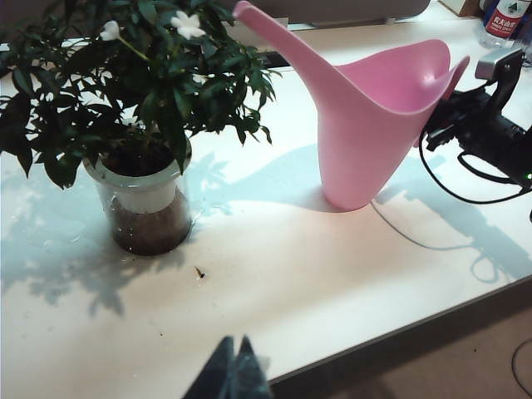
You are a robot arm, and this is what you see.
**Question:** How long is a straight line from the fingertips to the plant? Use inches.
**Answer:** 11.6 in

